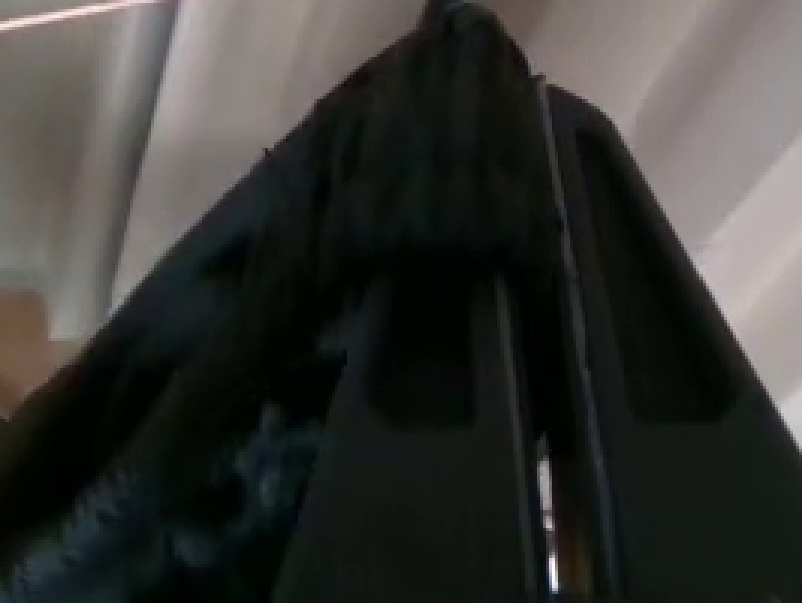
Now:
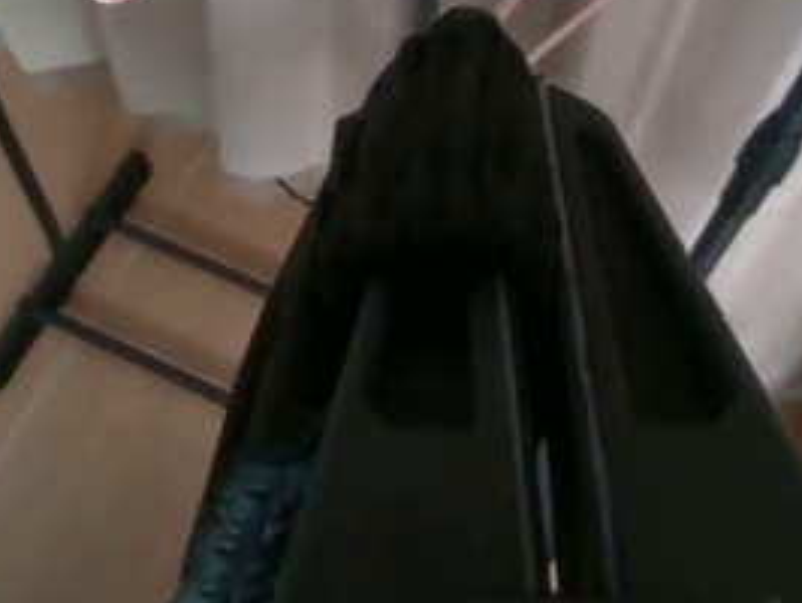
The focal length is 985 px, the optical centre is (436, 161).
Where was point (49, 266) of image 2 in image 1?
out of view
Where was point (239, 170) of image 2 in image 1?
out of view
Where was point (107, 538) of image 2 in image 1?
out of view
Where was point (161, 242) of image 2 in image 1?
out of view
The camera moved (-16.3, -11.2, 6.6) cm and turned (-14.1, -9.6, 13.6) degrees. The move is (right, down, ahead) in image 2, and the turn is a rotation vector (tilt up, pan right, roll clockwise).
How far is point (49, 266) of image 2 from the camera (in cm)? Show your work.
In image 1: out of view, so can't triangulate
Estimated depth ≈ 136.6 cm
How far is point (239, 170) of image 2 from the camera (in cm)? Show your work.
In image 1: out of view, so can't triangulate
Estimated depth ≈ 146.4 cm
